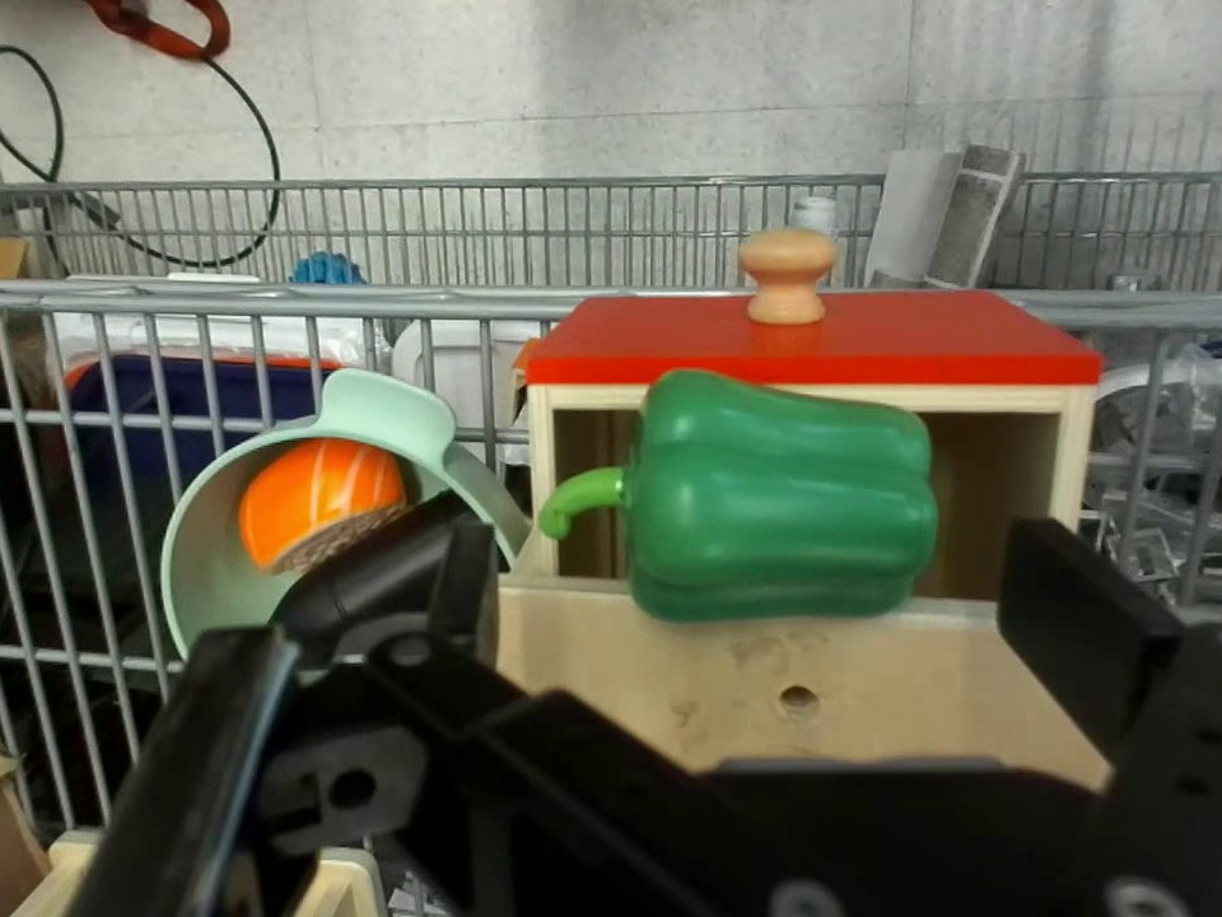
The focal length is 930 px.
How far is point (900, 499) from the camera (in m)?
0.17
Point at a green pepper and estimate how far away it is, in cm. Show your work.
Position in the image: (772, 492)
Edge pixels: (578, 475), (933, 542)
Size in pixels = √((933 - 578)² + (542 - 475)²) = 361 px
True size ≈ 6.6 cm
Distance = focal length · true size / size in pixels = 930 · 6.6 / 361 = 17.0 cm
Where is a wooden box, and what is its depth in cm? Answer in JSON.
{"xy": [947, 354], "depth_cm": 18.4}
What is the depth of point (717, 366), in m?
0.19
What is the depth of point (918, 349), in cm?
18.9
